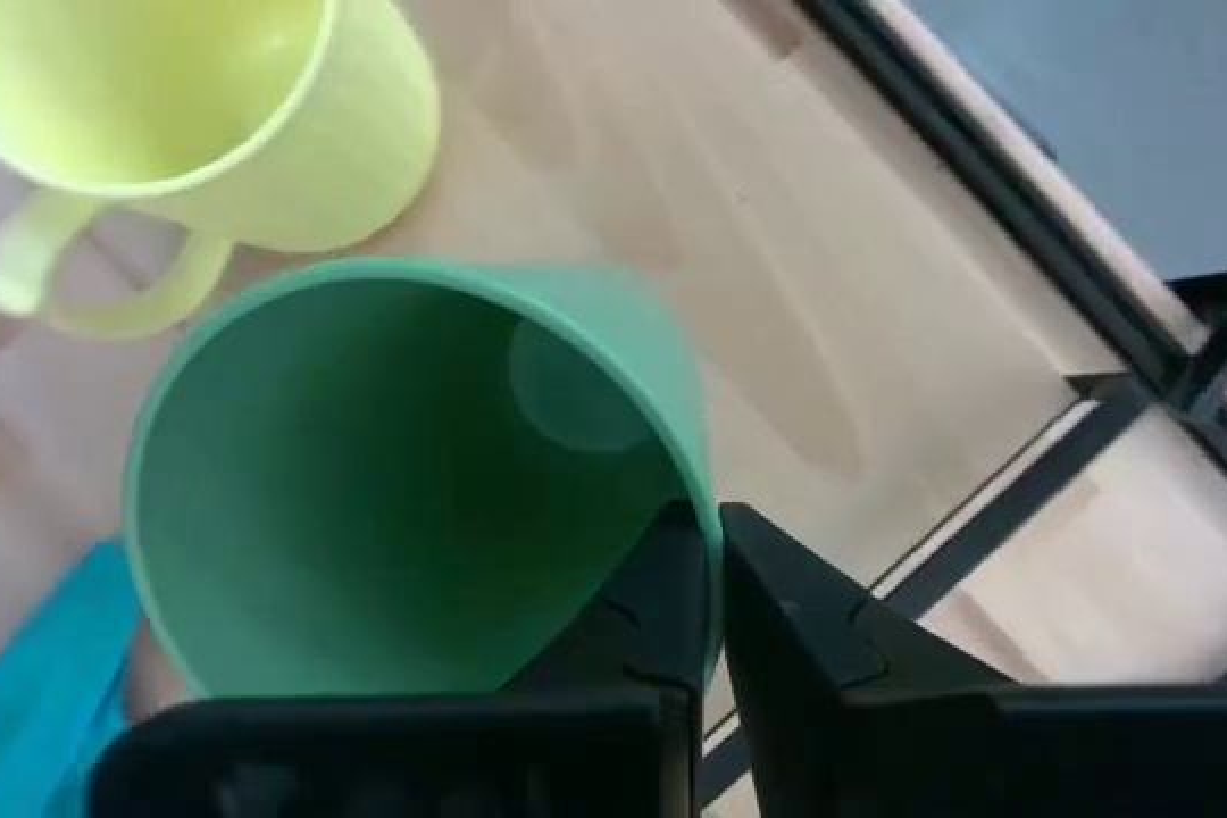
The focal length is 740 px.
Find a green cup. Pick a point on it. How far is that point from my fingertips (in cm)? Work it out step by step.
Where the fingertips would meet: at (727, 536), depth ~ 10.9 cm
Green cup: at (419, 432), depth ~ 16.8 cm
Forward = object depth - fingertip depth = 16.8 - 10.9 = 5.9 cm
Right of the fingertips ~ -6.4 cm
Down from the fingertips ~ -1.3 cm
Distance = sqrt(forward**2 + right**2 + down**2) = sqrt(5.9**2 + (-6.4)**2 + (-1.3)**2) = 8.8 cm
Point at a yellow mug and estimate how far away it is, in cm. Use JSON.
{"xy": [237, 117], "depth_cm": 23.3}
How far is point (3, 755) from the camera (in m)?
0.340
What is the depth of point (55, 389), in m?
0.386
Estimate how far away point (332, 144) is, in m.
0.168
